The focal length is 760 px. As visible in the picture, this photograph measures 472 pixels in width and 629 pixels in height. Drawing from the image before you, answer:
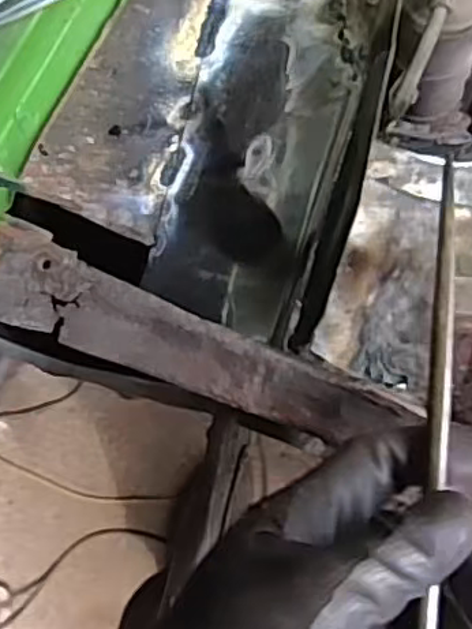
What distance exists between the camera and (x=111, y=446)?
4.457 feet

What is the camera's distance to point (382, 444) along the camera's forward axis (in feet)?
0.985

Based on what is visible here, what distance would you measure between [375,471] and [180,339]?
107 mm

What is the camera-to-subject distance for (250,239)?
421mm

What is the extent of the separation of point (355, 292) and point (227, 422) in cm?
9.6

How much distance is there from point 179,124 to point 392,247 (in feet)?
0.492

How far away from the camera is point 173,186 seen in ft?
1.485

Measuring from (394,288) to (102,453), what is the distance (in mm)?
1047

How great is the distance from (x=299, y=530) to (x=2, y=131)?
8.81 inches

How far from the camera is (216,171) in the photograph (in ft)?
1.445

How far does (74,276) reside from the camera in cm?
35.0

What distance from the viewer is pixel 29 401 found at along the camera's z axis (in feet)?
4.469

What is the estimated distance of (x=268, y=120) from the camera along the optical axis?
430mm

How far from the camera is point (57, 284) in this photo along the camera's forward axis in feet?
1.154

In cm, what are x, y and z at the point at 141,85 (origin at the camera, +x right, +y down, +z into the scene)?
(-6.0, -14.3, 46.0)

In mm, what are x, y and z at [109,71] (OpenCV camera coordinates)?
(-80, -153, 462)

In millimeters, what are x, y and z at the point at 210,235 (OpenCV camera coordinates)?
(-16, -46, 431)

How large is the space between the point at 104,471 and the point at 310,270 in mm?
1061
